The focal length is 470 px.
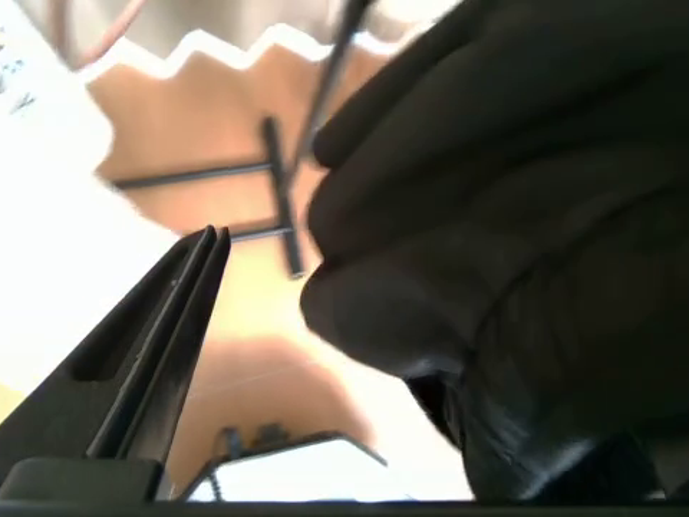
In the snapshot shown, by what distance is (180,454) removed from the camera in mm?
1054

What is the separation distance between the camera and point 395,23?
4.073ft

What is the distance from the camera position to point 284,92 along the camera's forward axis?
48.85 inches

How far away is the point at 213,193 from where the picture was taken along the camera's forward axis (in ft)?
3.80

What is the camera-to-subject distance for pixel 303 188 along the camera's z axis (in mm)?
1207

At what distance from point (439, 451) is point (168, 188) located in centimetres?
93.2

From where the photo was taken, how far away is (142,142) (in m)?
1.14

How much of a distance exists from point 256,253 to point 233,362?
0.27m

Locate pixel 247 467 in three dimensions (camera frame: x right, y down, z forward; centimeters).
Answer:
(-17.1, 37.0, 83.8)

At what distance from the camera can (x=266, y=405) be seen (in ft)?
3.65

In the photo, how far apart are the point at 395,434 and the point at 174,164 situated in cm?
85.3

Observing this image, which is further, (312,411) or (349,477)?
(312,411)

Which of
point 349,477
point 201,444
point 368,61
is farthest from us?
point 368,61

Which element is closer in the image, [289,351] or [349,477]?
[349,477]

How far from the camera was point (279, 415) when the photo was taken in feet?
3.65

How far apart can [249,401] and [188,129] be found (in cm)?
67.1

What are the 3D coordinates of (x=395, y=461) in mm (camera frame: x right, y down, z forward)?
(126, 501, 1153)

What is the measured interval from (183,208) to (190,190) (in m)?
0.05

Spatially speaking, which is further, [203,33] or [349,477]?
[203,33]

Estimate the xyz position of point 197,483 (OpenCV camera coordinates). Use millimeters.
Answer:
(-254, 388, 818)

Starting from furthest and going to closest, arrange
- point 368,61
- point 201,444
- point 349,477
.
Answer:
point 368,61 → point 201,444 → point 349,477

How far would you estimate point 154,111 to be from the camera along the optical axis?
3.791 feet

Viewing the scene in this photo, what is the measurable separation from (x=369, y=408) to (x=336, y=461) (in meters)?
0.30
